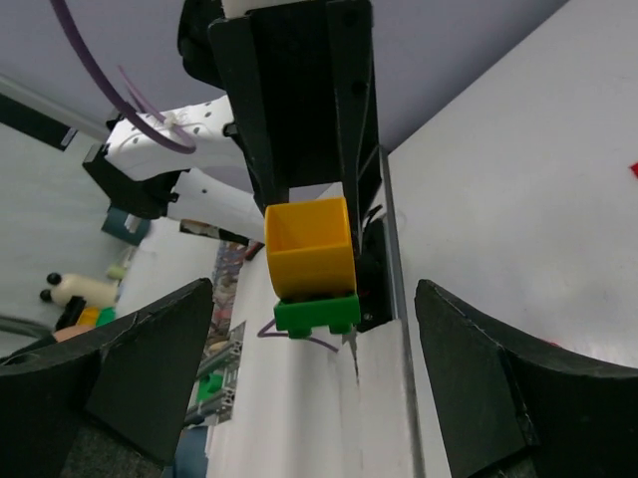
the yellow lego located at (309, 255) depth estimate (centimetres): 14.4
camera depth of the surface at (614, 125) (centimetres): 42.6
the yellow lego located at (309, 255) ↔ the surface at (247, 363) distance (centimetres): 83.1
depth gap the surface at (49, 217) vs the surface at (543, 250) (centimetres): 197.5
